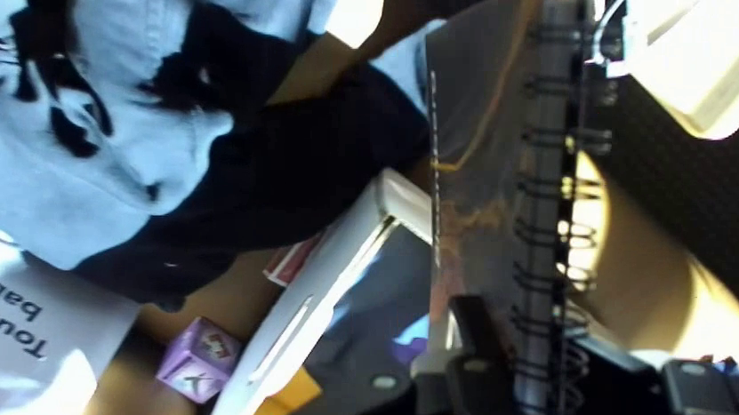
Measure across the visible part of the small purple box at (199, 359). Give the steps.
True size ≈ 8.3 cm
Endpoints: (180, 391), (219, 329)
Size in the image = √((219 − 180)² + (391 − 329)²) = 73 px
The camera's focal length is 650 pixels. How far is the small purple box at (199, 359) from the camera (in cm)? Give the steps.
Distance from the camera = focal length × true size ÷ size in the image = 650 × 8.3 ÷ 73 = 73.9 cm
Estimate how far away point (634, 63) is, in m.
0.486
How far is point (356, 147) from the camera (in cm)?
68.4
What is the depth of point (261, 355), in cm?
64.0
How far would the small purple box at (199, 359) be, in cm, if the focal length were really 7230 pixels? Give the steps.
Distance from the camera = focal length × true size ÷ size in the image = 7230 × 8.3 ÷ 73 = 822.0 cm
